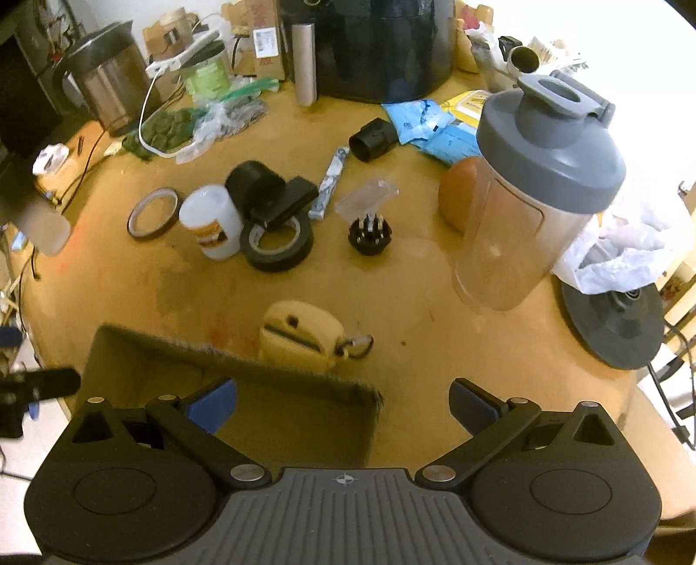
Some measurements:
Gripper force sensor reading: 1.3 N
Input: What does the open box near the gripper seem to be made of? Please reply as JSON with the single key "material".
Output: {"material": "cardboard"}
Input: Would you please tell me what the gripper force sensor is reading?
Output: The gripper force sensor is reading 1.3 N.
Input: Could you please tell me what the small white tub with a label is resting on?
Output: On the table.
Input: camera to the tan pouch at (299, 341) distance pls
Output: Around 23.5 centimetres.
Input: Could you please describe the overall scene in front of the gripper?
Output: The view shows a cluttered wooden-coloured table holding rolls of tape, a clear bottle with a grey lid, a small yellow case and various packets. An open cardboard box sits near the black gripper at the bottom of the view. More containers and bags are gathered towards the back of the table.
